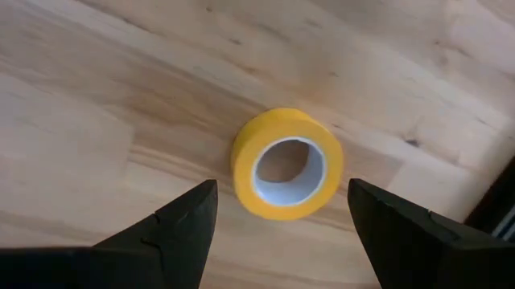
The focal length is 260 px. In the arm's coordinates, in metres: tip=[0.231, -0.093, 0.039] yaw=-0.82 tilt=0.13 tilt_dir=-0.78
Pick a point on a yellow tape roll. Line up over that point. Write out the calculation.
Yellow tape roll: at (279, 201)
Spot straight below the gripper: (269, 144)
Offset right in the picture: about 0.002 m
Offset up in the picture: about -0.025 m
Picture right, in the arm's axes = (cos(yaw), sin(yaw)) = (cos(-0.82), sin(-0.82)) = (0.682, -0.731)
Picture up, in the arm's axes = (-sin(yaw), cos(yaw)) = (0.731, 0.682)
Move = offset right * picture right + offset up * picture up = 0.002 * (0.682, -0.731) + (-0.025) * (0.731, 0.682) = (-0.017, -0.019) m
New position = tip + move = (0.231, -0.093) + (-0.017, -0.019) = (0.214, -0.112) m
Length of the move = sqrt((-0.017)^2 + (-0.019)^2) = 0.025 m
Lined up to begin with (within 0.02 m)? 0.025 >= 0.02, so no
